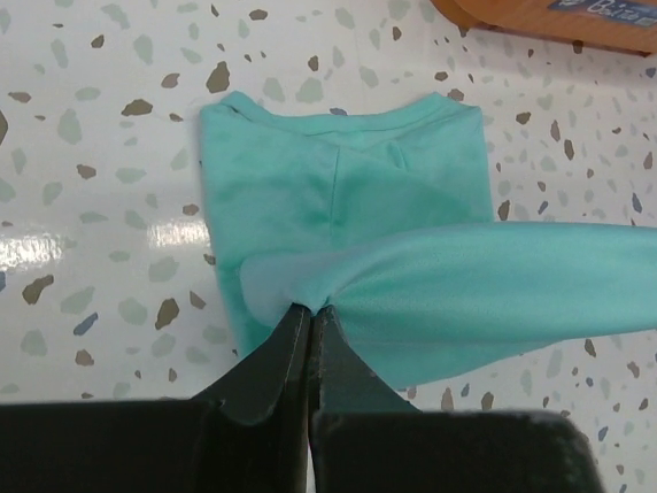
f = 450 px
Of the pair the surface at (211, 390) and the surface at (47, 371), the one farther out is the surface at (47, 371).
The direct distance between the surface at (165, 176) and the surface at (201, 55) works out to 8.9 centimeters.
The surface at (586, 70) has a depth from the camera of 44.1 centimeters.
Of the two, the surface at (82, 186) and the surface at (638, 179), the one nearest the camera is the surface at (82, 186).
